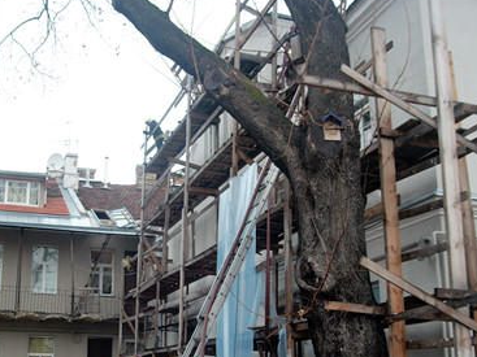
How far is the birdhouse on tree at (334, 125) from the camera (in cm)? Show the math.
Edge pixels: (333, 113), (333, 141)
Physical size ~ 31.0 cm
Size in pixels = 141 - 113 = 28 px
Focal length ~ 650 px
Distance = focal length * physical size / size in pixels = 650 * 31.0 / 28 = 719.6 cm
